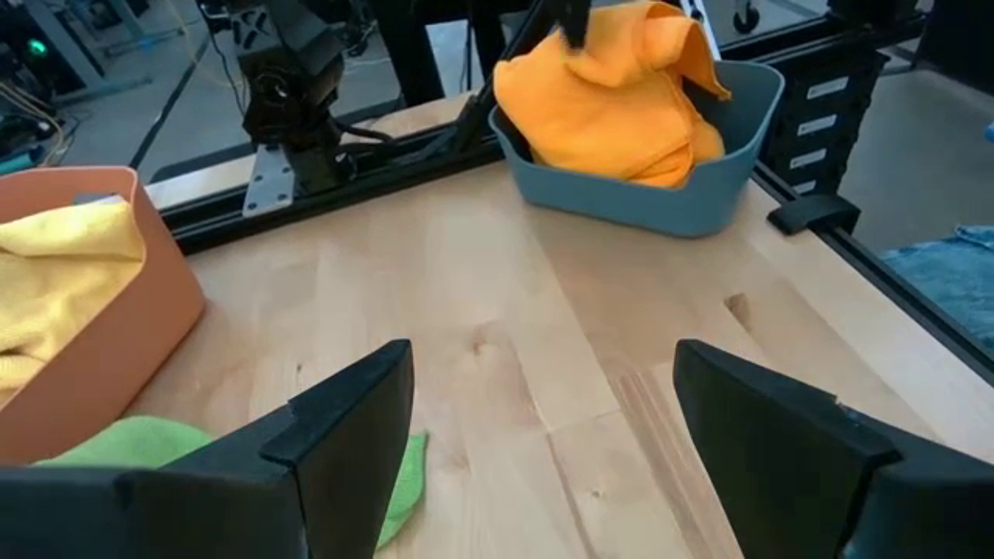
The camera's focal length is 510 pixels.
Where, right or left, would the teal basket at x=682, y=196 be in a top-bottom flipped copy of the picture?
=> right
If the arm reached for the image centre instead of the teal basket at x=682, y=196, which way would it be off from the teal basket at x=682, y=196, right or left?
=> left
